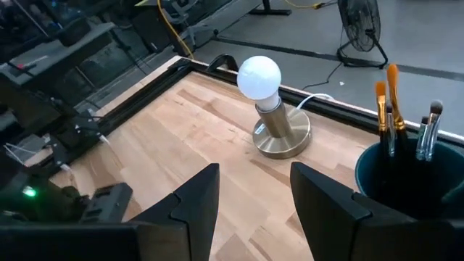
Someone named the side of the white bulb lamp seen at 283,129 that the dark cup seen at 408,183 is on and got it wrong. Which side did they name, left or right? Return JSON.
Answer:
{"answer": "left"}
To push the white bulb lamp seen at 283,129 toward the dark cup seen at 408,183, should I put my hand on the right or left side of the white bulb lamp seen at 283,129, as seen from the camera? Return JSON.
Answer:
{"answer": "left"}
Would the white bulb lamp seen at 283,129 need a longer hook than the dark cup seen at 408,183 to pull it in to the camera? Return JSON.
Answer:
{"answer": "yes"}
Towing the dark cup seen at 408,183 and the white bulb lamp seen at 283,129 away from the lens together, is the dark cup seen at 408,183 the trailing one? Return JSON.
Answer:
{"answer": "yes"}
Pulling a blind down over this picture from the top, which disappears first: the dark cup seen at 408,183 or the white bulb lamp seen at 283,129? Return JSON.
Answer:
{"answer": "the white bulb lamp"}
